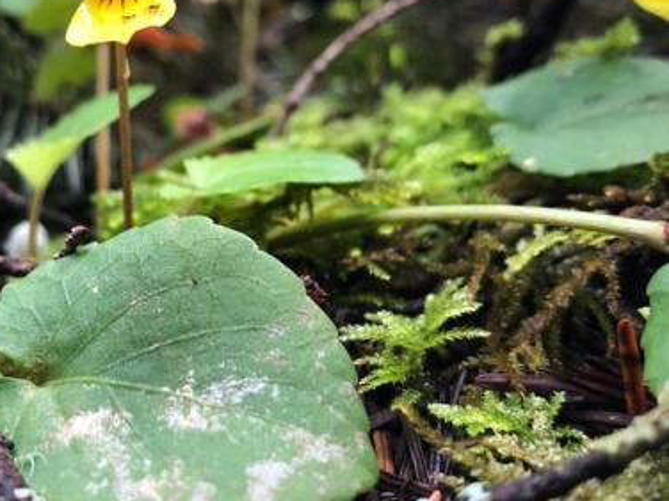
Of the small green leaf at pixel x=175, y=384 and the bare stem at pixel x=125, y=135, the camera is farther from the bare stem.
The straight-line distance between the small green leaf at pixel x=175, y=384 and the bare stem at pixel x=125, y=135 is 3.5 centimeters.
